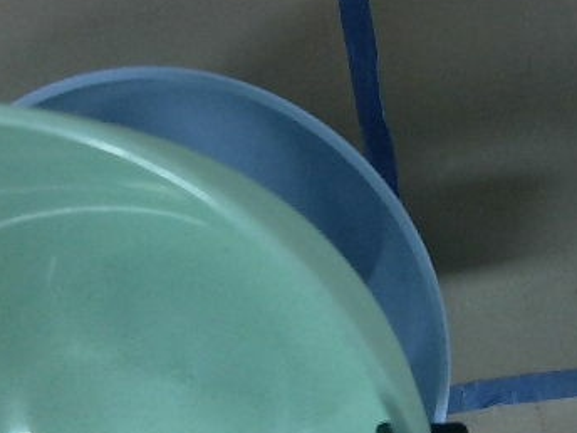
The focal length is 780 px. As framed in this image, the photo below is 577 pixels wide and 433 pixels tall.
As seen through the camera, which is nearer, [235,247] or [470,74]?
[235,247]

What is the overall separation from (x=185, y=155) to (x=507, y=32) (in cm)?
12.6

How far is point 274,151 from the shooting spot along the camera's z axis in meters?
0.221

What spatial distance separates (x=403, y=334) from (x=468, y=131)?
0.236 feet

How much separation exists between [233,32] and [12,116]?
0.402 ft

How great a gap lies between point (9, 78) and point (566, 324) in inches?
8.21

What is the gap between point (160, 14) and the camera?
0.266m

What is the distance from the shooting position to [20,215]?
0.171 meters

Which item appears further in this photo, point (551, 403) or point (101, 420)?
point (551, 403)

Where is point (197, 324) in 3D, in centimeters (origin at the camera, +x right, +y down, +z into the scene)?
(-2.0, 2.4, 17.9)

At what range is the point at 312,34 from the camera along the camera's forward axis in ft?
0.846

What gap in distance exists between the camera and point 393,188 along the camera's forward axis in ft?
0.853

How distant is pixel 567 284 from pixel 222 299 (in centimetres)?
13.5

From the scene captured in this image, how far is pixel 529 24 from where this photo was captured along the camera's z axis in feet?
0.806

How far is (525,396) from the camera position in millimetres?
263

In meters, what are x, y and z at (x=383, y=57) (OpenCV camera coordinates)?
(0.031, -0.053, 0.255)

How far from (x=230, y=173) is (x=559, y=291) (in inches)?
5.04

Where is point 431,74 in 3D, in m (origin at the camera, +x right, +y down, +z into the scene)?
(0.047, -0.047, 0.253)

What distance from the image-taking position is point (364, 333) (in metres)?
0.158

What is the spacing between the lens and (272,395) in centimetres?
17.7

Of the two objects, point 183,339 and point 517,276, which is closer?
point 183,339
